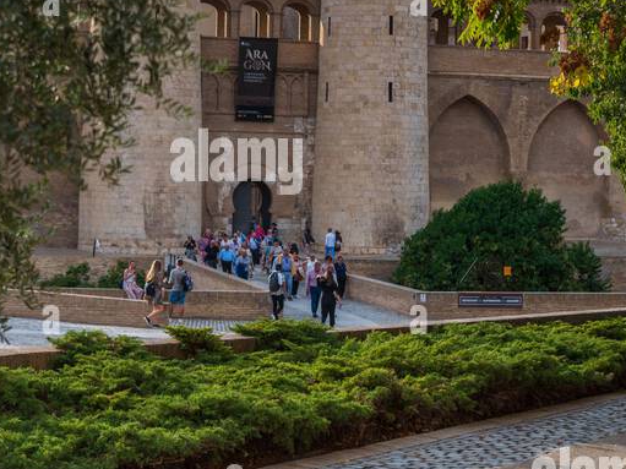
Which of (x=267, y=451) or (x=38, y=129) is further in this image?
(x=267, y=451)

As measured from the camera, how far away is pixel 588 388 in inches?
637

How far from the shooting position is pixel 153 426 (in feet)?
36.5

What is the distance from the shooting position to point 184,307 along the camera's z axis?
2528 cm

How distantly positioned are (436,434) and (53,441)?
4.56 meters

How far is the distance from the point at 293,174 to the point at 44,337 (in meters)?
24.7

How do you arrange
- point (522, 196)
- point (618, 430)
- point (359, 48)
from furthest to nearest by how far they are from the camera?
point (359, 48) > point (522, 196) > point (618, 430)

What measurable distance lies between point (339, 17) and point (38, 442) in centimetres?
3402

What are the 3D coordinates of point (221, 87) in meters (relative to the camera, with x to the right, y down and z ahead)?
(-3.09, -4.94, 44.22)

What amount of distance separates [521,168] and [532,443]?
36.0m

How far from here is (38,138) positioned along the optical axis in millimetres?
5408

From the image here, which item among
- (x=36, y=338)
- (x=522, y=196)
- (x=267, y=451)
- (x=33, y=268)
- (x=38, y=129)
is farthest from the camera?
(x=522, y=196)

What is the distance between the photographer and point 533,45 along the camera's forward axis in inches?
2037

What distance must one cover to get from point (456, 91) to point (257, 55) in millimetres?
8096

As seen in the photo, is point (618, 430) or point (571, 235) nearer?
point (618, 430)

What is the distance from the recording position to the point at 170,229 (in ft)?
135

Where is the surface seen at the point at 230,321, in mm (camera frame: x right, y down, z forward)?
(-1592, 1677, 25487)

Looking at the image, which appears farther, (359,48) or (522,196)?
(359,48)

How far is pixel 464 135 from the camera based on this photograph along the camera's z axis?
4789 centimetres

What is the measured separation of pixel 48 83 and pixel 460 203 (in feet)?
79.6

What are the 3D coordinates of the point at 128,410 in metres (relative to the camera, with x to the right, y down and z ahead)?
(-1.66, 1.58, 11.76)

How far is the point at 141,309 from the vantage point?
24.2 meters

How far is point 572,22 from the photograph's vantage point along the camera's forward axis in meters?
16.4
